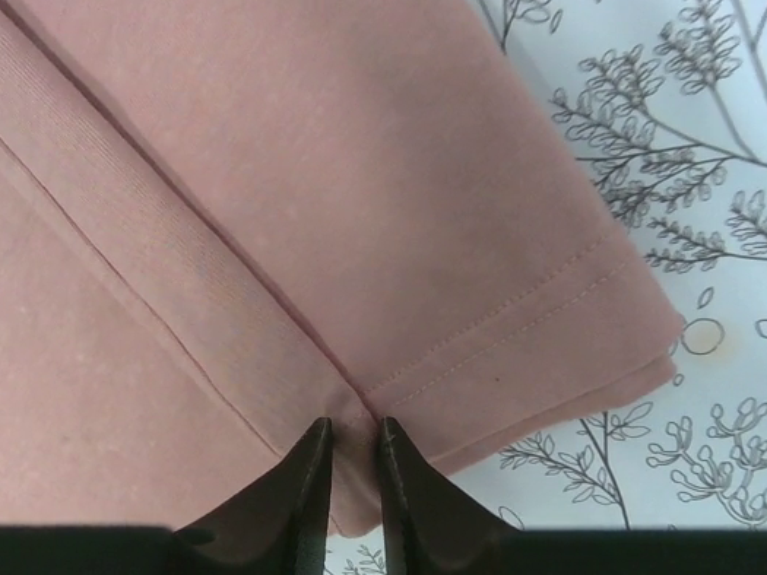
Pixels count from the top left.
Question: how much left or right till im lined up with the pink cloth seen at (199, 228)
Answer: Left: 3.8 centimetres.

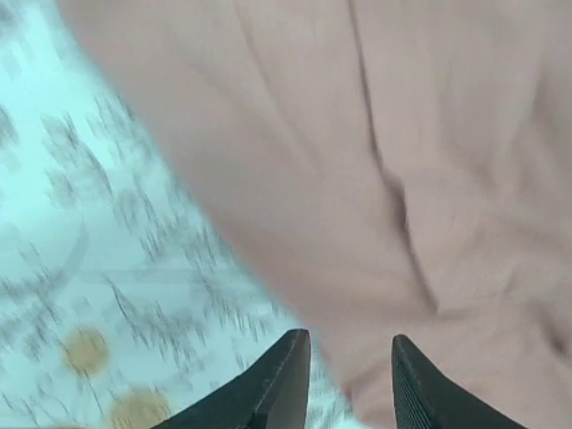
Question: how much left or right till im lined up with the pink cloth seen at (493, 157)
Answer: Right: 6.2 centimetres.

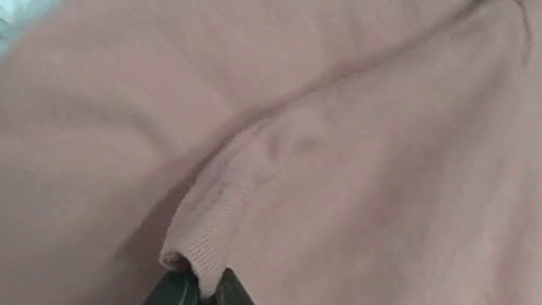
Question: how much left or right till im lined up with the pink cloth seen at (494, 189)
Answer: Right: 8.4 centimetres.

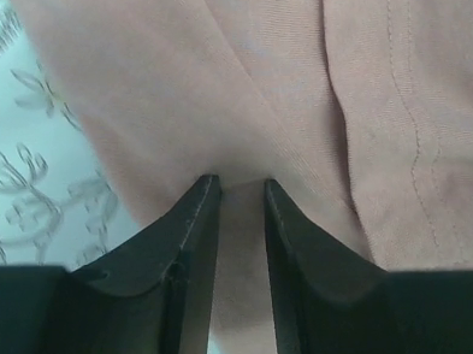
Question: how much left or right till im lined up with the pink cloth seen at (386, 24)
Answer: Right: 4.5 centimetres.

